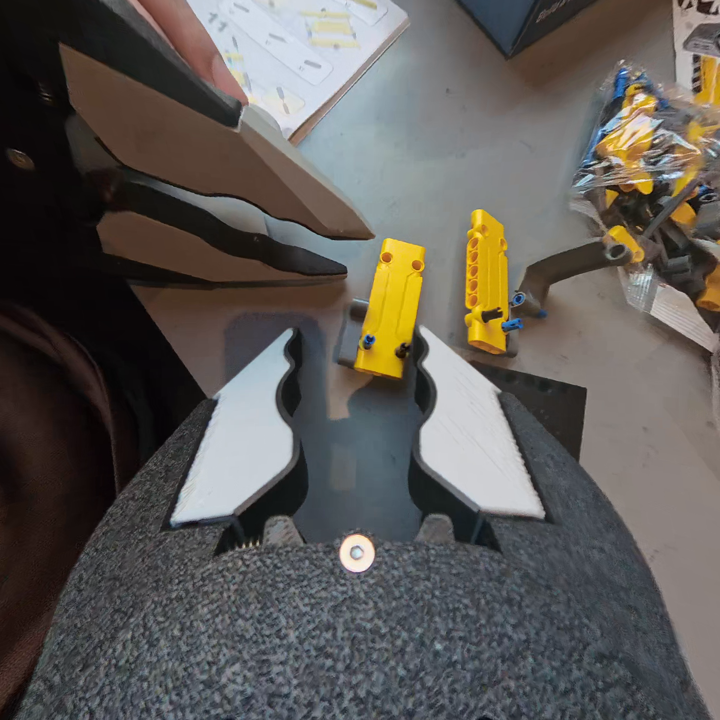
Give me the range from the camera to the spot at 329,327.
about 0.157 m
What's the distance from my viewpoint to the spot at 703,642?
about 0.151 m
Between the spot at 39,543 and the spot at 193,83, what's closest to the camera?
the spot at 193,83
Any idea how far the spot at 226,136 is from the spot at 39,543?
about 0.213 m
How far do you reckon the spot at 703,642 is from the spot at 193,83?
about 0.314 m
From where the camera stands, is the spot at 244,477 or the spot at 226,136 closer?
the spot at 244,477
